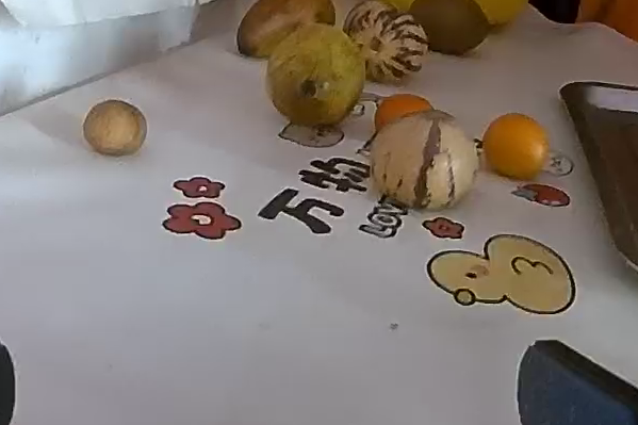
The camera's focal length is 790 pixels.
Input: With col = int(2 * x / width), which index would the striped melon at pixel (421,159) get, column 1 or column 0?
Output: column 1
Input: If this photo were flipped top-to-bottom, on which side would the striped melon appear, left or right?
Output: right
